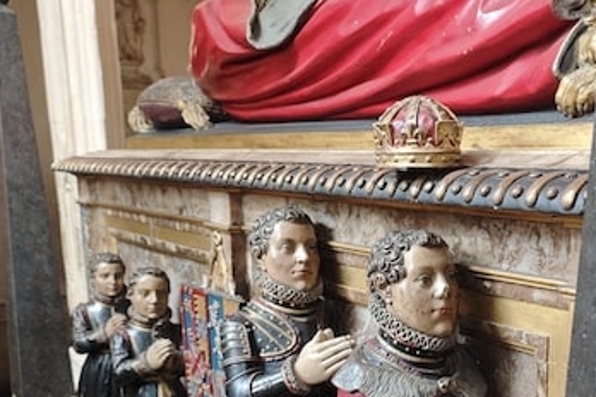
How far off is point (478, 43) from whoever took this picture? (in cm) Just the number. 225.4
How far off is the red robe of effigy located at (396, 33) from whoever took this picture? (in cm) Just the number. 245.6
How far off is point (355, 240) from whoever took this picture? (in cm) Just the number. 237.3
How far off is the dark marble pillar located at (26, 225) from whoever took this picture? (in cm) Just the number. 371.9
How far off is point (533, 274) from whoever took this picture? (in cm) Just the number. 193.5
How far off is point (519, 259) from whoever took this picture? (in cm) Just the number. 196.0
